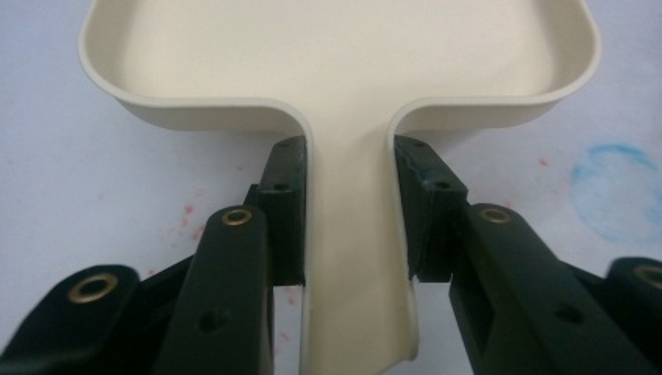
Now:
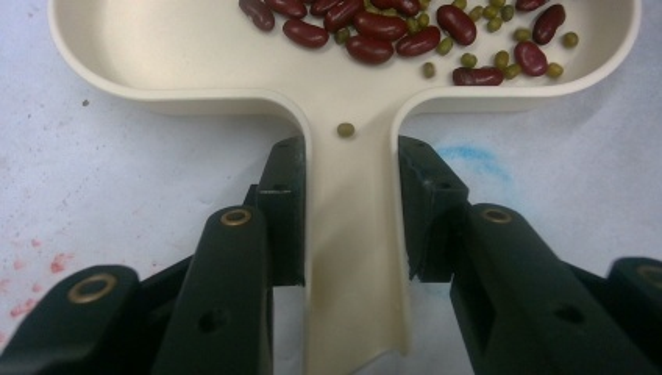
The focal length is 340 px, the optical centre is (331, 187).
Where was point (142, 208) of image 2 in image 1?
hidden
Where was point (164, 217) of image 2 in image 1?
hidden
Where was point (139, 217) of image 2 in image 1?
hidden
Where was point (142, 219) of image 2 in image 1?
hidden
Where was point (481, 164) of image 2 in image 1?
[634, 158]
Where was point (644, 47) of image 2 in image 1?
out of view
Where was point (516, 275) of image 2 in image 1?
on the gripper
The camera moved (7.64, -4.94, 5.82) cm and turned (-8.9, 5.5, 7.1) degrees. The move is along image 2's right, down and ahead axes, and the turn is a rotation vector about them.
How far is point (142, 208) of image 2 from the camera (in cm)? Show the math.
In image 1: hidden, so can't triangulate
Estimated depth ≈ 11.1 cm
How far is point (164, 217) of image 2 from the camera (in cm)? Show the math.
In image 1: hidden, so can't triangulate
Estimated depth ≈ 11.0 cm
